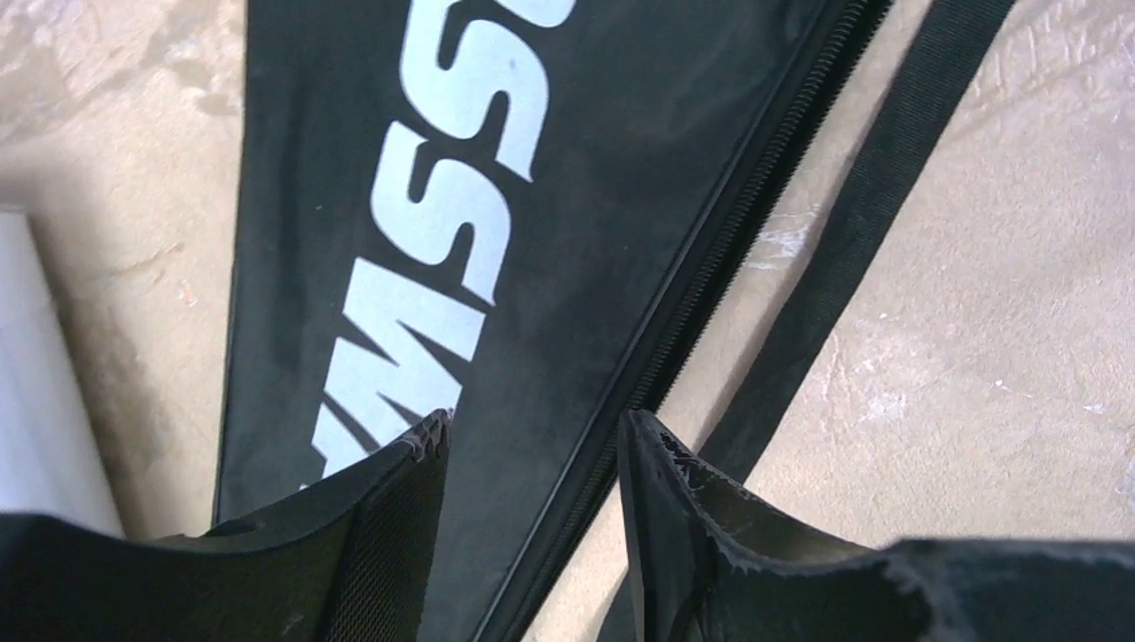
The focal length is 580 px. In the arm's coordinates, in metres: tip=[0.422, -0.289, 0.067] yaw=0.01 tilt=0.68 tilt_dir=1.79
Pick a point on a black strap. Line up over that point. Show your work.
Black strap: pixel (958, 27)
Going straight down, the gripper lands at: (573, 381)
Gap right in the picture ≈ 0.104 m
Gap up in the picture ≈ 0.104 m
Picture right, in the arm's axes = (cos(yaw), sin(yaw)) = (cos(0.01), sin(0.01)) = (1.000, 0.010)
Picture up, in the arm's axes = (-sin(yaw), cos(yaw)) = (-0.010, 1.000)
Move = gap right * picture right + gap up * picture up = 0.104 * (1.000, 0.010) + 0.104 * (-0.010, 1.000) = (0.103, 0.105) m
Goal = tip + move = (0.422, -0.289) + (0.103, 0.105) = (0.525, -0.184) m
Distance to move = sqrt(0.103^2 + 0.105^2) = 0.147 m
Already lined up (within 0.02 m)? 0.147 >= 0.02, so no
